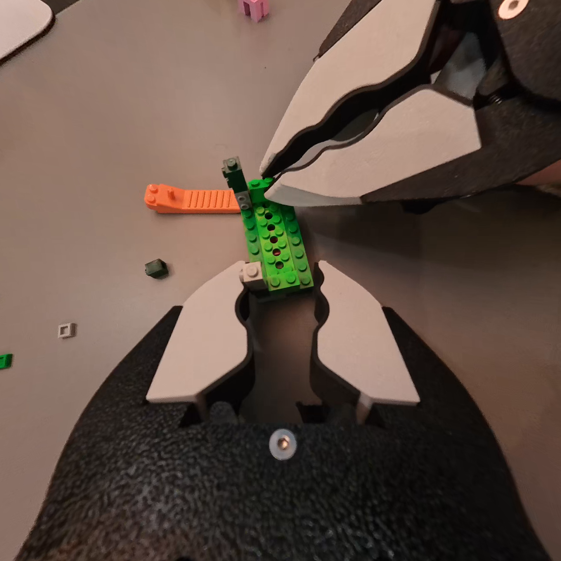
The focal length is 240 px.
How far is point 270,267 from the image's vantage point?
5.16 inches

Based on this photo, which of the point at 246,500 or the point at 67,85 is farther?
the point at 67,85

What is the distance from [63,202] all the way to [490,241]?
0.966 feet

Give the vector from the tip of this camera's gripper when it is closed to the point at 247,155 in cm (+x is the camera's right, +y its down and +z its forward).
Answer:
(-2.6, -8.4, 3.2)

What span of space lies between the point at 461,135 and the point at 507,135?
0.012m

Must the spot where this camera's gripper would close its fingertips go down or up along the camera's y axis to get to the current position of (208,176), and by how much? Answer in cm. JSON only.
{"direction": "up", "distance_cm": 6.7}

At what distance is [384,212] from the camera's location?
0.155 meters

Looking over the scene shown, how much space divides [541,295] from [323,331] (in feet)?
0.465

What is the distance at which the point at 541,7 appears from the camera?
2.52 inches

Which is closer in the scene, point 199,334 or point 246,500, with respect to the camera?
point 246,500

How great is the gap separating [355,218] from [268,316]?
0.086m

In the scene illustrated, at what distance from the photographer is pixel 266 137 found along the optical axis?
0.588ft

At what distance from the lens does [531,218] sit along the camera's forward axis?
14.6cm

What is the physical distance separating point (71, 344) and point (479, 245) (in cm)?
25.8

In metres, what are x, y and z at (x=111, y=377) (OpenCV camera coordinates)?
(-0.048, 0.027, 0.066)

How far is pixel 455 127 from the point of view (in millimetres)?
80

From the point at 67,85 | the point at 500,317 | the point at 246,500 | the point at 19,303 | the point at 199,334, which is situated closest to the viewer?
the point at 246,500

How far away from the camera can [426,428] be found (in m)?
0.056

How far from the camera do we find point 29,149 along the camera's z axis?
0.193m

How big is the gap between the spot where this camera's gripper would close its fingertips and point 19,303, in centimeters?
17.5

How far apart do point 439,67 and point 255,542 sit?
162mm

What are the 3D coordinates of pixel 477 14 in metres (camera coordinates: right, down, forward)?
(0.065, -0.087, 0.077)

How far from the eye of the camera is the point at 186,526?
0.039 m

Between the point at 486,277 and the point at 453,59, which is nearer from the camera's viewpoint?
the point at 453,59

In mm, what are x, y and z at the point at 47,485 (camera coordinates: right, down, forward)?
(-123, 108, 124)

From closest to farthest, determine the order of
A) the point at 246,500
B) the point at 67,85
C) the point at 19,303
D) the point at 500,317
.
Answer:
1. the point at 246,500
2. the point at 500,317
3. the point at 19,303
4. the point at 67,85

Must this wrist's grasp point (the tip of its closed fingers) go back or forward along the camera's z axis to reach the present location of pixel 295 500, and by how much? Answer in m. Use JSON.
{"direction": "back", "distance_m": 0.102}
